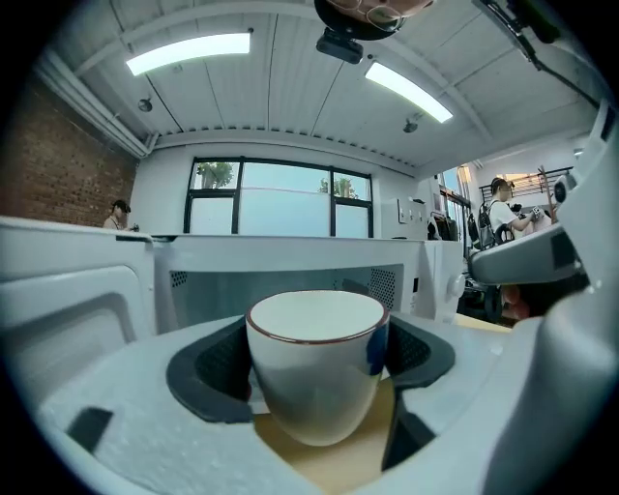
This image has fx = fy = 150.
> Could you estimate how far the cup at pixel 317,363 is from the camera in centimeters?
About 7 centimeters.
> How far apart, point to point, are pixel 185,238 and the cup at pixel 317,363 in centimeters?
About 15 centimeters.
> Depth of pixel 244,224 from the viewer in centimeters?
About 234 centimeters.
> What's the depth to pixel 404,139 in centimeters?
About 177 centimeters.
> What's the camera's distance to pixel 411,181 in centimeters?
About 256 centimeters.
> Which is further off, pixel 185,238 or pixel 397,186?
Pixel 397,186.
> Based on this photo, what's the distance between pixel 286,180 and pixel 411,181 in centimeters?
About 255 centimeters.
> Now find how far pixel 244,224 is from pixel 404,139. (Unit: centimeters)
About 300 centimeters.
